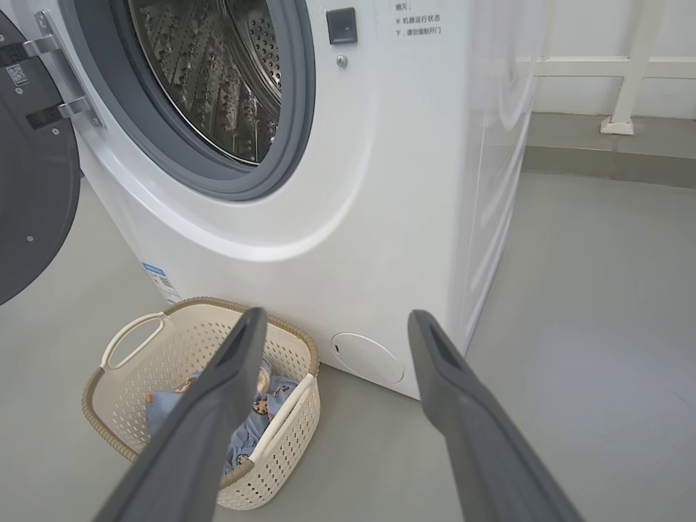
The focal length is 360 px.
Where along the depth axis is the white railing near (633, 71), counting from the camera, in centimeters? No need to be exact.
84 centimeters.
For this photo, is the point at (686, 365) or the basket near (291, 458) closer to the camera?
The basket near (291, 458).
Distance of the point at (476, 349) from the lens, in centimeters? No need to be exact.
57 centimeters.
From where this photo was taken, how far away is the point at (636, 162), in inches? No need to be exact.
33 inches.
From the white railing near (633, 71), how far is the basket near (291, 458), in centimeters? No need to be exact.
106 centimeters.
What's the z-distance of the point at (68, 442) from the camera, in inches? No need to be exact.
20 inches.
